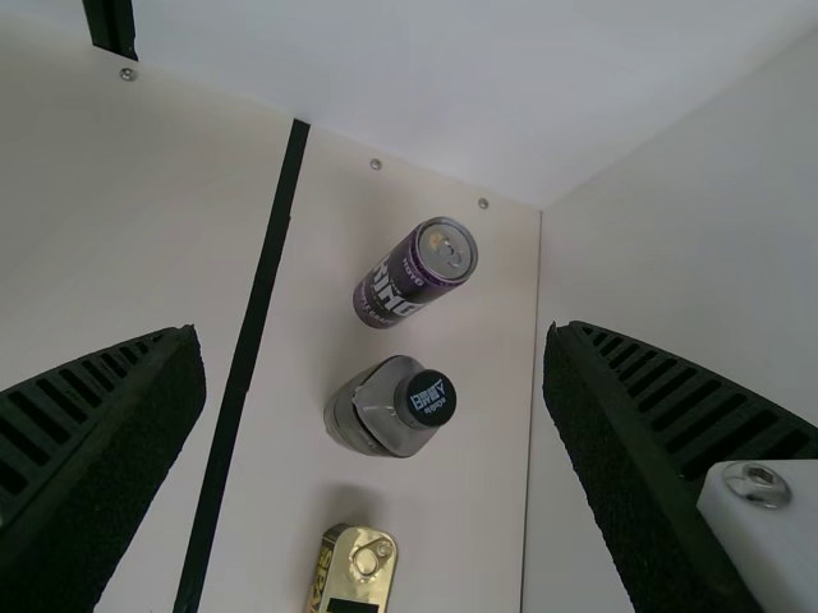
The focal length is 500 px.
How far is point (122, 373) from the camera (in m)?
0.085
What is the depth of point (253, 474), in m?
0.429
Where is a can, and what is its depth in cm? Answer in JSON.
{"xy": [432, 261], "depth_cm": 38.1}
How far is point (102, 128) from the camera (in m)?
0.455
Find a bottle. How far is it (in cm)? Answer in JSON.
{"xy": [387, 411], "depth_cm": 35.0}
